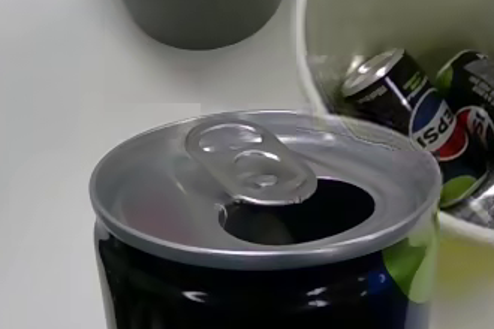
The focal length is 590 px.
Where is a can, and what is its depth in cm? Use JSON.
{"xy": [395, 88], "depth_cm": 37.5}
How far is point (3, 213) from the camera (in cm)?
47.6
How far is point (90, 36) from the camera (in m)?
0.55
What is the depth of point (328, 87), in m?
0.38
